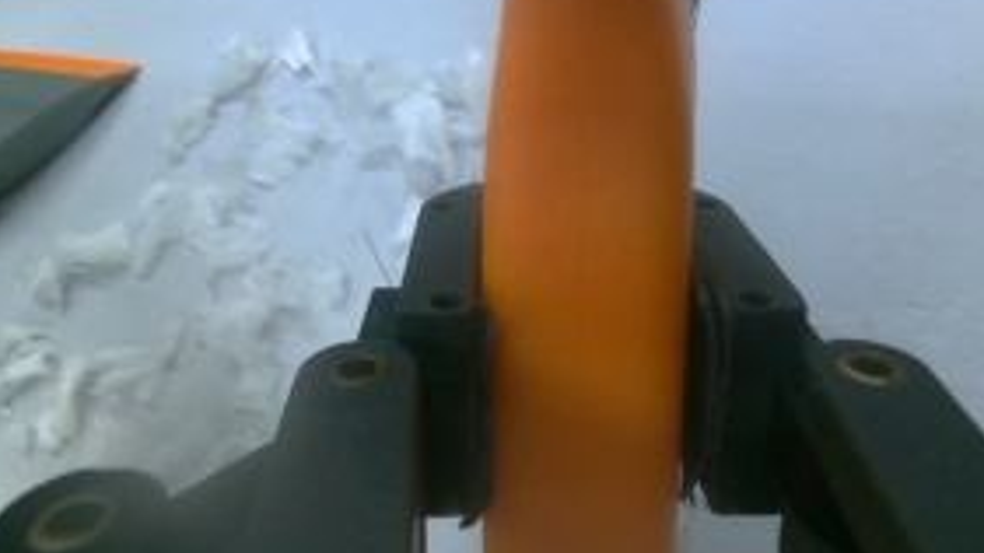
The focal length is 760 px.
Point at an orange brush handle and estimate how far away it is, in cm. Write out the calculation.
Location: (586, 267)
Edge pixels: (483, 199), (686, 198)
Size in the image = √((686 - 483)² + (199 - 198)²) = 203 px
Real size ≈ 2.2 cm
Depth = focal length × real size / size in the image = 760 × 2.2 / 203 = 8.2 cm
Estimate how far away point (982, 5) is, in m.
0.241
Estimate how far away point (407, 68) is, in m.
0.315
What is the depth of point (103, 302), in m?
0.292
